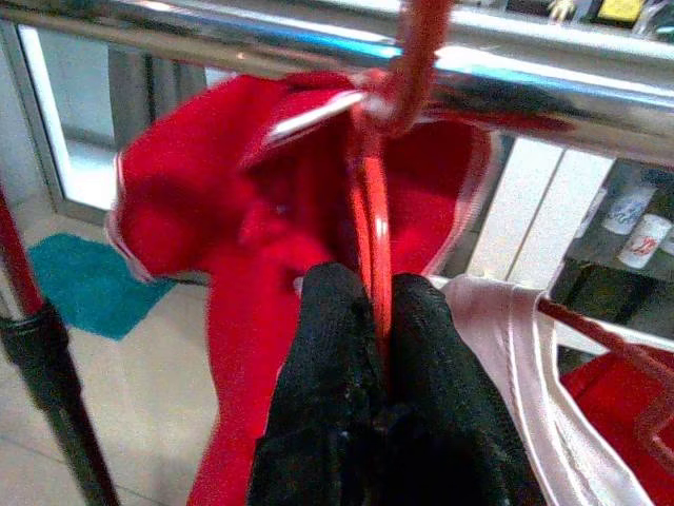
Measured from the camera, the point at (571, 467) is 0.205 meters away.
The point at (118, 331) has a depth from the camera of 1.091 meters.
The photo places the point at (543, 208) at a depth of 0.696 meters.
For the point at (371, 248) versus the point at (518, 374), closer to the camera is the point at (371, 248).
The camera sees the point at (502, 246) at a depth of 0.735 meters.
The range from the camera to the point at (429, 394) is 0.063 meters.
